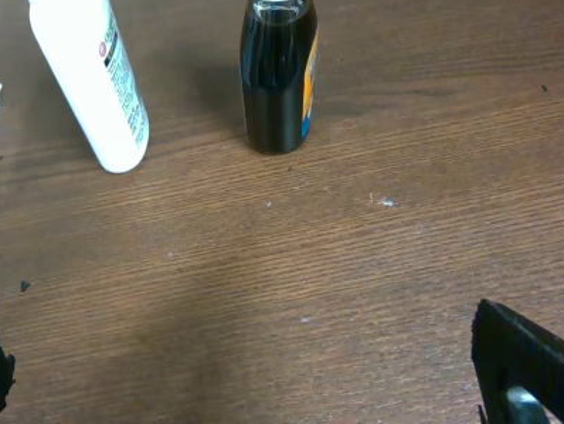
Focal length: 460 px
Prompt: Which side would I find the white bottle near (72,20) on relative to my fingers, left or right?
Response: Confirmed: left.

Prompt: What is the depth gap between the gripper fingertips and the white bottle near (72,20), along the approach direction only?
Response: Still 11.9 cm.

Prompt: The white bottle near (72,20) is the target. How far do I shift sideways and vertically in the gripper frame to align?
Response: Move 5.8 cm left and 4.8 cm up.

